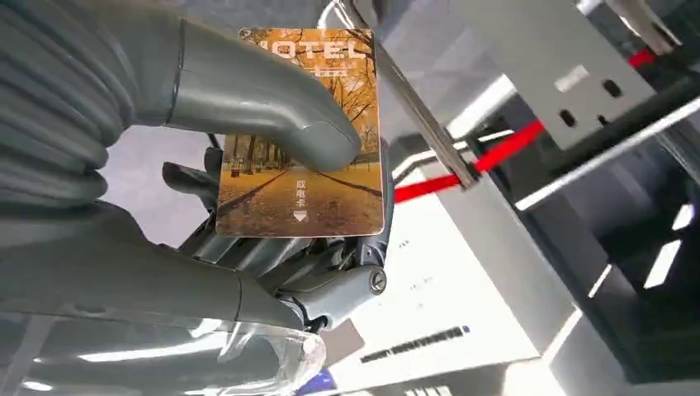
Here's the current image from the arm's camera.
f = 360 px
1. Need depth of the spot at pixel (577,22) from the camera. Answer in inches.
Depth: 32.1 in.
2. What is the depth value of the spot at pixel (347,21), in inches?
About 58.2 in.
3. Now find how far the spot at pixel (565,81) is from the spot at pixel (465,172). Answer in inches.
Looks like 18.9 in.
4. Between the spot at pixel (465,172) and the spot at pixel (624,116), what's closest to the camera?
The nearer one is the spot at pixel (624,116).
